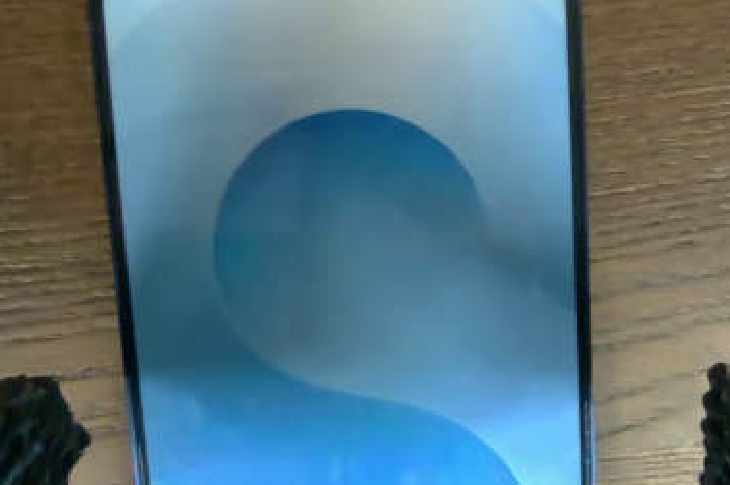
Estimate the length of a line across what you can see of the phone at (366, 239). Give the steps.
Actual size: about 7.6 cm
Edges: (113, 249), (585, 231)
Size in pixels = sqrt((585 - 113)^2 + (249 - 231)^2) = 472 px
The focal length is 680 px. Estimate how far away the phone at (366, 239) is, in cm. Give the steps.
Distance from the camera = focal length * actual size / size in pixels = 680 * 7.6 / 472 = 10.9 cm
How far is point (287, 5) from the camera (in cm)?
10.4
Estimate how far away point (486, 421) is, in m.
0.111
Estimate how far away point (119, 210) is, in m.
0.106
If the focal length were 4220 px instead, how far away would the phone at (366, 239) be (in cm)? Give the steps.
Distance from the camera = focal length * actual size / size in pixels = 4220 * 7.6 / 472 = 67.9 cm
